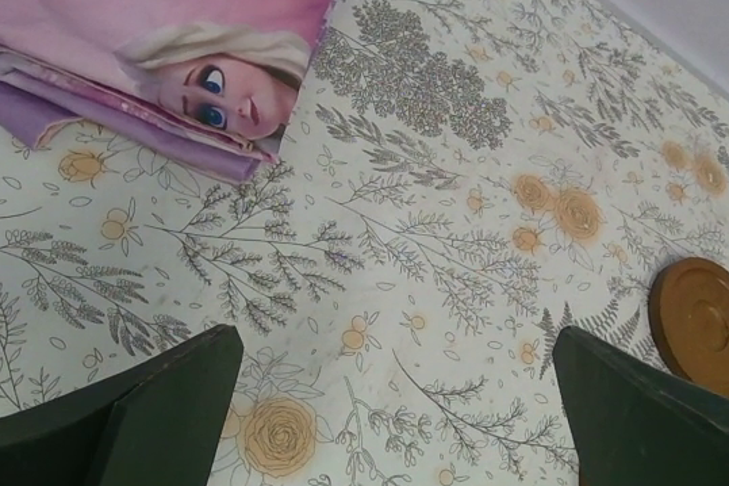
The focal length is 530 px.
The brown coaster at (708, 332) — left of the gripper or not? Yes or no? no
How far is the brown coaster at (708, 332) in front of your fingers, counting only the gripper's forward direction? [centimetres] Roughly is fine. About 14 centimetres.
